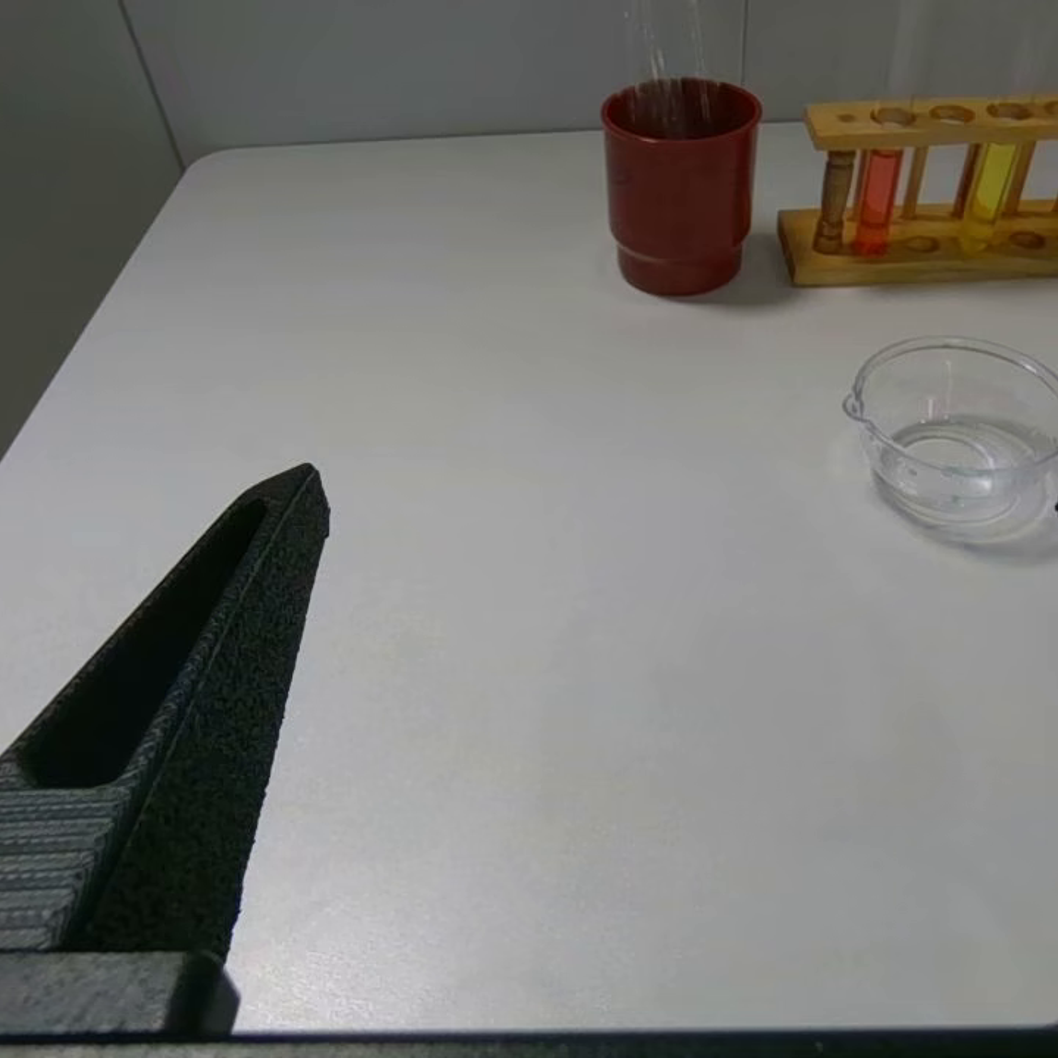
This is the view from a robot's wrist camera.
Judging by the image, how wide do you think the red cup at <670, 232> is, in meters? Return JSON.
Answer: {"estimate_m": 0.074}
